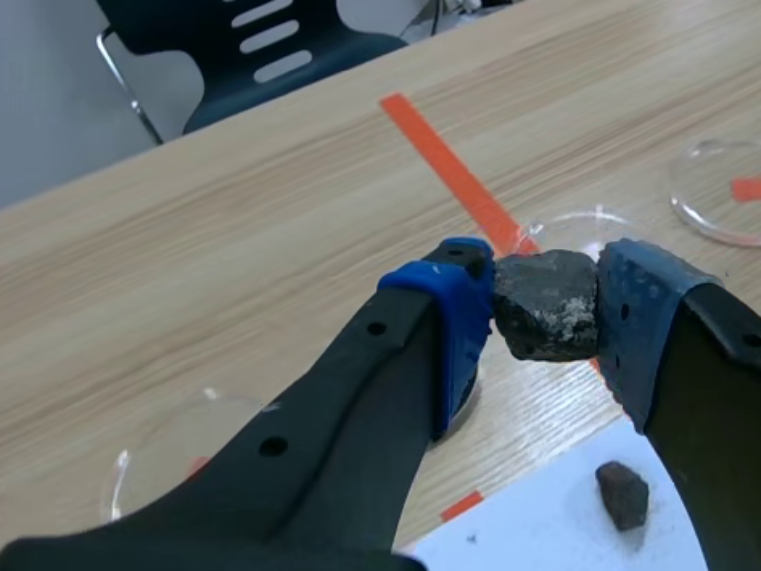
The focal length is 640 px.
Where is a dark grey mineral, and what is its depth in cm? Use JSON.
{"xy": [547, 303], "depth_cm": 13.8}
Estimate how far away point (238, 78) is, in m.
1.085
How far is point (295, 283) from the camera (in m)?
0.384
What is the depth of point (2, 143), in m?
0.926
